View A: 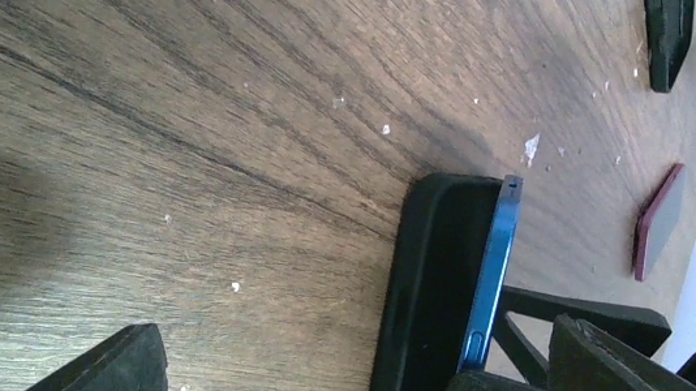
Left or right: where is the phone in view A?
right
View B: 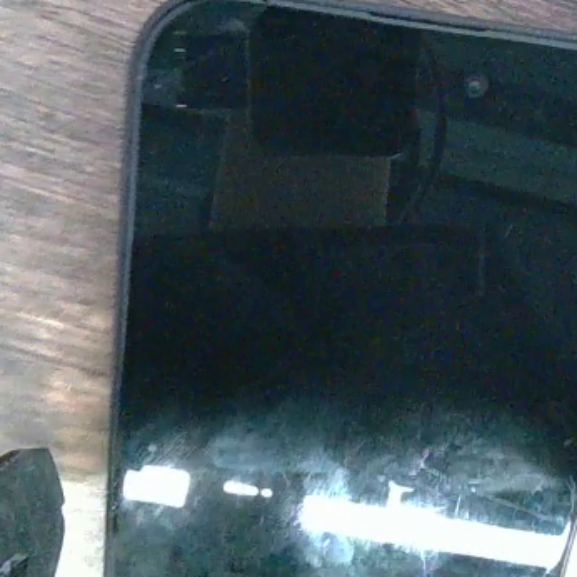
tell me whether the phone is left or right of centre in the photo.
right
